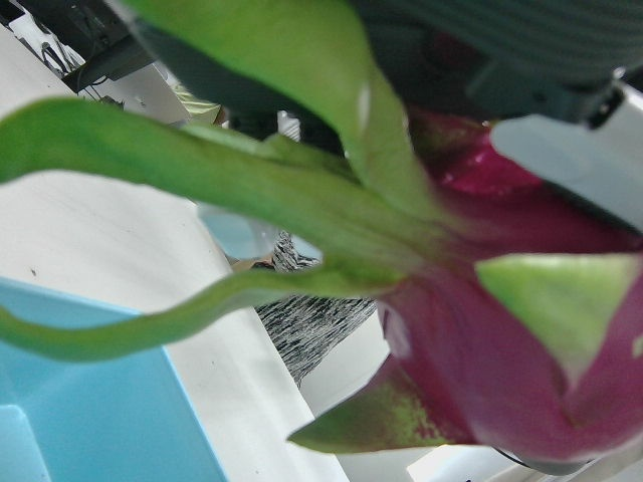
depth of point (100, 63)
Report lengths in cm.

approx. 99.3 centimetres

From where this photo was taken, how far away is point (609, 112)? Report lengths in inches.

approx. 3.0 inches

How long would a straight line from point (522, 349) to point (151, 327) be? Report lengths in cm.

approx. 8.4 centimetres

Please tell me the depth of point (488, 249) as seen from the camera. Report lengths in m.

approx. 0.096 metres

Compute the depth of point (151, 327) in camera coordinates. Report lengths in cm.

approx. 11.0 centimetres

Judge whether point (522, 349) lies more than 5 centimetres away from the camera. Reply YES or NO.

YES

